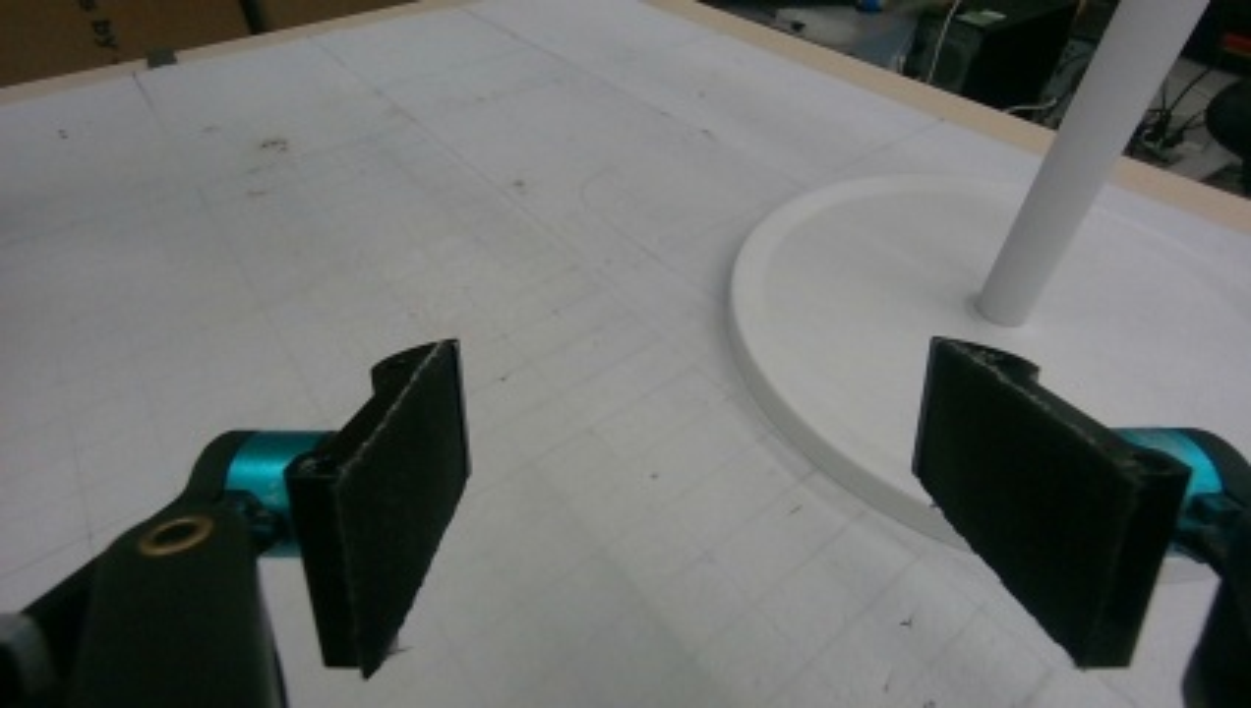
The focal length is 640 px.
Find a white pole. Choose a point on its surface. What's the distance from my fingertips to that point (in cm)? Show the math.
Where the fingertips would meet: at (674, 402), depth ≈ 11.2 cm
White pole: at (1102, 119), depth ≈ 18.6 cm
Forward = object depth - fingertip depth = 18.6 - 11.2 = 7.4 cm
Right of the fingertips ≈ 13.1 cm
Down from the fingertips ≈ -7.7 cm
Distance = √(forward² + right² + down²) = √(7.4² + 13.1² + (-7.7)²) = 16.9 cm
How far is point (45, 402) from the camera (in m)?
0.23
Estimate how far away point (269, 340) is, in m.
0.25
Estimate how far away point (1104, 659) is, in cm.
7.0
